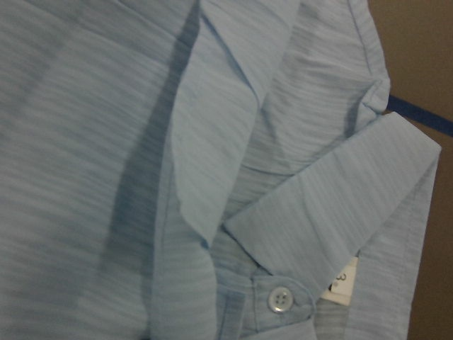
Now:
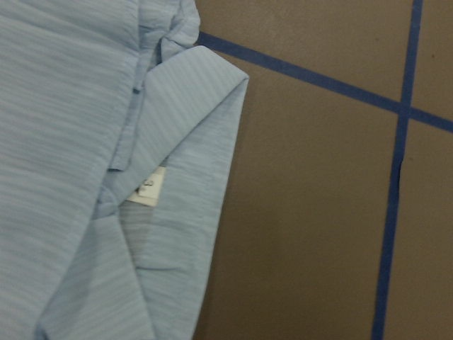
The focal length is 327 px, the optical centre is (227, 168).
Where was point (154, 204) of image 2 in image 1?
[348, 302]
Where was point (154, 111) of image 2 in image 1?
[348, 190]
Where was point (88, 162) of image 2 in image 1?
[283, 254]
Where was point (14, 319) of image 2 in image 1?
out of view
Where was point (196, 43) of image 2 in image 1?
[387, 108]
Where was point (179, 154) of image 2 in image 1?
[372, 241]
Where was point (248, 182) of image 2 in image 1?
[435, 271]
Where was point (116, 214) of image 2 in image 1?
[312, 318]
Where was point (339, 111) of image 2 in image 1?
out of view
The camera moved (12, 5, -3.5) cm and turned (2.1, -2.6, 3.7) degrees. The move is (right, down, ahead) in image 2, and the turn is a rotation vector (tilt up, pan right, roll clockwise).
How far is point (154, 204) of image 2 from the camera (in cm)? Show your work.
Same point in image 1: (348, 302)
Lens distortion: small
With the camera's turn undone = (348, 302) rotated by (-2.1, 2.6, -3.7) degrees = (376, 310)
Disparity in x = 376 − 154 = 222 px
Pixels from centre = 376 − 227 = 149 px
Depth = (focal length × move right − pixels from centre × move ahead) ÷ disparity = (327 × 12 − 149 × (-3.5)) ÷ 222 = (3924 − (-521.5)) ÷ 222 = 4445.5 ÷ 222 = 20.0 cm
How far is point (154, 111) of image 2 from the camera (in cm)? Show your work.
Same point in image 1: (348, 190)
Lens distortion: small
With the camera's turn undone = (348, 190) rotated by (-2.1, 2.6, -3.7) degrees = (367, 194)
Disparity in x = 367 − 154 = 213 px
Pixels from centre = 367 − 227 = 140 px
Depth = (focal length × move right − pixels from centre × move ahead) ÷ disparity = (327 × 12 − 140 × (-3.5)) ÷ 213 = (3924 − (-490)) ÷ 213 = 4414 ÷ 213 = 20.7 cm
